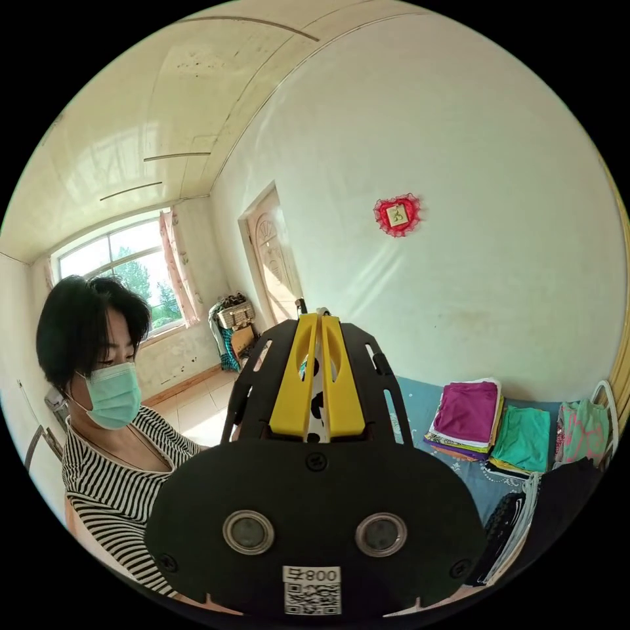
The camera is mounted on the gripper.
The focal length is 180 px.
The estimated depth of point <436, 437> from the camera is 55.8 centimetres.
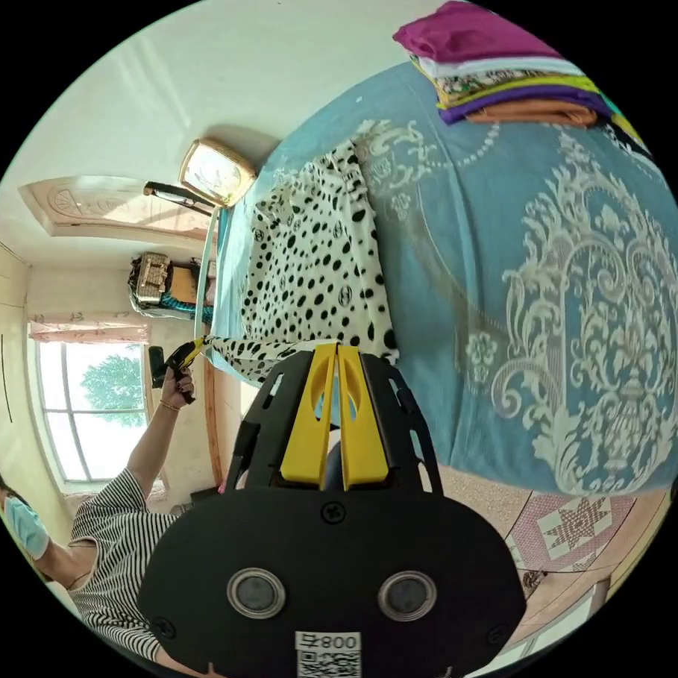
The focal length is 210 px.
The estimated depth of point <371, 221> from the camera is 29.4 centimetres.
